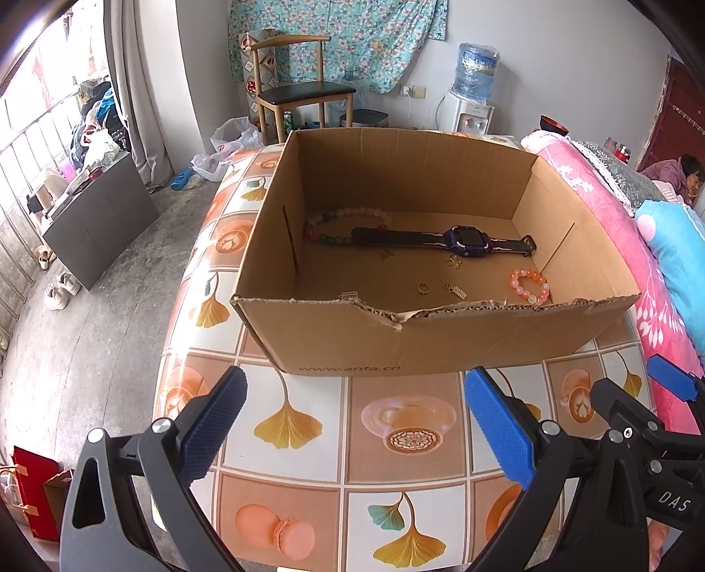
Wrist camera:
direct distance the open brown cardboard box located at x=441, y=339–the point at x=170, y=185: 1735mm
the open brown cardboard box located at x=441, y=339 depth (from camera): 153mm
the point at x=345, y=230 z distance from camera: 307mm
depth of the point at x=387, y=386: 210mm
